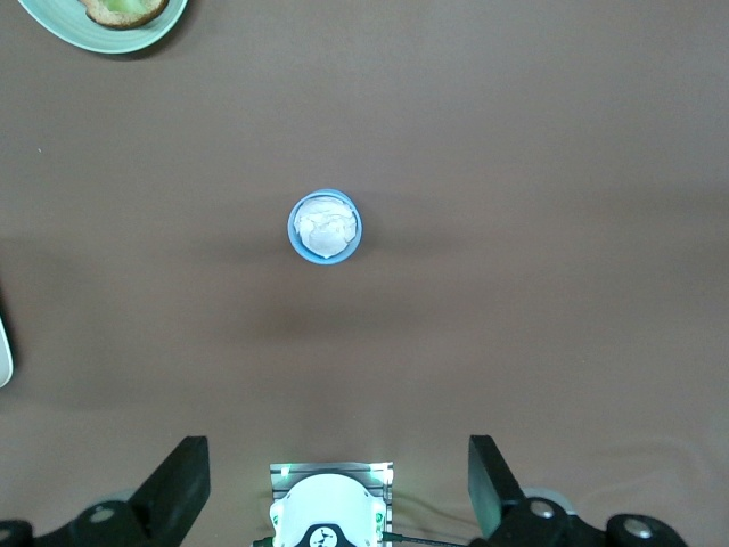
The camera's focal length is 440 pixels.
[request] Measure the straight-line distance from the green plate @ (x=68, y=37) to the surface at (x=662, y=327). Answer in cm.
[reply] Estimated: 84.6 centimetres.
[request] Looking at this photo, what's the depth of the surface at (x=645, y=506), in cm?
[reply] About 75.8 centimetres.
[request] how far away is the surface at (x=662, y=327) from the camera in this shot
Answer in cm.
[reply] Close to 64.5 centimetres.
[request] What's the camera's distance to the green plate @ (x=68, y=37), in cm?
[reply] 47.5 centimetres or so.
